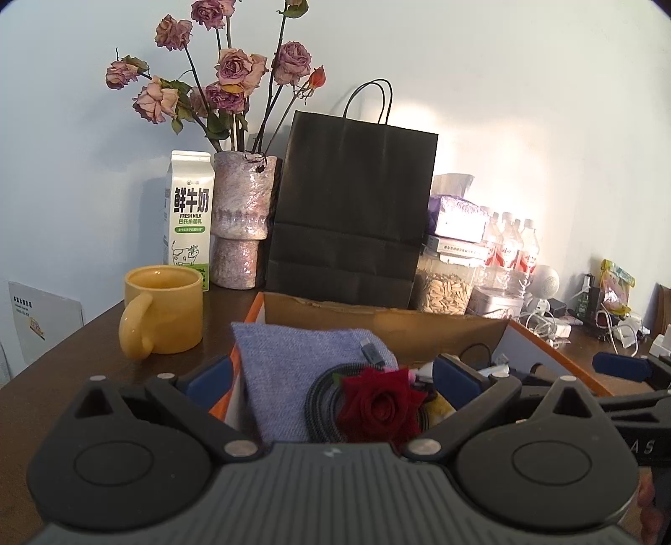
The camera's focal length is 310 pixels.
- Please report the distance between the lens and the surface at <308, 349>.
- About 24.5 cm.
- what is distance of the surface at <166, 381> to the camera
- About 8.5 cm.
- Not the pixel distance, the real one: how far is the surface at <308, 349> from the surface at <472, 306>?
- About 42.7 cm.
- Distance of the surface at <472, 306> from the lens?
- About 56.1 cm.
- The surface at <508, 325> is how far from the camera?
- About 37.2 cm.
- In this photo, does the surface at <236, 383> lie less than 30 cm from the point the shot was taken from? Return a boolean.
- True
